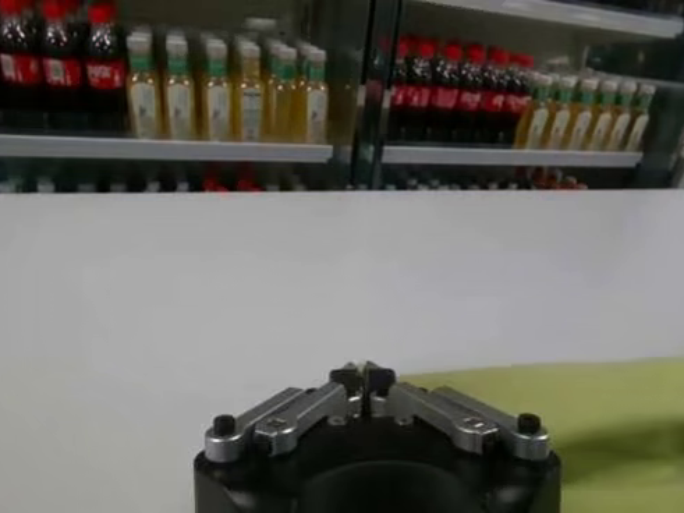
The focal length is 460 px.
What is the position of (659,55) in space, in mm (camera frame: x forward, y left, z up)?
(1340, -915, 580)

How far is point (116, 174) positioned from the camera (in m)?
1.12

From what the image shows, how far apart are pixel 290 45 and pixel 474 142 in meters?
0.53

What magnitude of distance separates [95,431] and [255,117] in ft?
2.83

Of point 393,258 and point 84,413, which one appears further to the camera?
point 393,258

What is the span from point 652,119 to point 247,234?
4.649ft

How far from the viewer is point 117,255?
1.229ft

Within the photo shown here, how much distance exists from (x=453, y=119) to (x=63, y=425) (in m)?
1.11

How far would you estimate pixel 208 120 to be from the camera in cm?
96.6

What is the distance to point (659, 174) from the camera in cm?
137.3

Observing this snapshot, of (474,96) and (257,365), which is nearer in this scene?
(257,365)

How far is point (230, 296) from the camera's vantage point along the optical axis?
0.34 m

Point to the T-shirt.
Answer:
[640, 406]

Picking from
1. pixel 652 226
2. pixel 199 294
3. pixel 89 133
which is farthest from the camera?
pixel 89 133

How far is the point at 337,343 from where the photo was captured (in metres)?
0.31

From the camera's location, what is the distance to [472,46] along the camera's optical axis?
3.748 feet

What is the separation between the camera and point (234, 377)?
26.8 centimetres

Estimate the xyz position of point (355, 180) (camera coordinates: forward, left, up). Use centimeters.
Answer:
(101.7, -3.0, 16.7)
